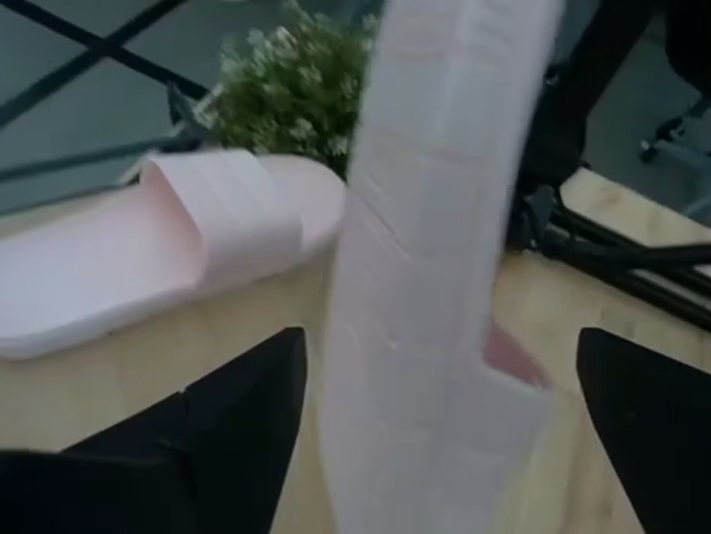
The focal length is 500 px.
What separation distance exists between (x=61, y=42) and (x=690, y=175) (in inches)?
104.65

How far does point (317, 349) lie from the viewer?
35.7cm

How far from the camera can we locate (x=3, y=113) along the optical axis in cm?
160.3

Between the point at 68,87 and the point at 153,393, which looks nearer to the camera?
the point at 153,393

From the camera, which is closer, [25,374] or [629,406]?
[629,406]

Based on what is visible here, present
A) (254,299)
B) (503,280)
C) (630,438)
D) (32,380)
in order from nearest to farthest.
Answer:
(630,438)
(32,380)
(254,299)
(503,280)

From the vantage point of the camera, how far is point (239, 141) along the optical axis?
43.1 centimetres

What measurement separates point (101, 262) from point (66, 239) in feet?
0.092

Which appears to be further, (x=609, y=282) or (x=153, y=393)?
(x=609, y=282)

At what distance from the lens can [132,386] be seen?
0.322 metres

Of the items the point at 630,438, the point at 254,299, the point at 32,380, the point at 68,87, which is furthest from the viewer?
the point at 68,87

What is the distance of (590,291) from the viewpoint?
23.53 inches

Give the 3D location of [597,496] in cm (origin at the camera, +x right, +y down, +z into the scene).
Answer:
(24.0, 22.8, 46.8)

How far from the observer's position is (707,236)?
27.09 inches

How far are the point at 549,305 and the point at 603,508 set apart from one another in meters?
0.223

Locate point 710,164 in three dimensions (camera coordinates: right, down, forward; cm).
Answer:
(163.1, -47.3, 212.4)

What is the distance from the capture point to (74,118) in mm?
1642

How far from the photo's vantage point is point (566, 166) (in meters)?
0.508

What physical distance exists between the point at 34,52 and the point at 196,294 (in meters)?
1.872

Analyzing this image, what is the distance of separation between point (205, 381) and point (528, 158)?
0.501 m

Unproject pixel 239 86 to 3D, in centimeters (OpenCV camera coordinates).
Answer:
(-9.7, -15.3, 43.0)

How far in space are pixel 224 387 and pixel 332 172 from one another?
1.071ft

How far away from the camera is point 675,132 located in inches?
88.32
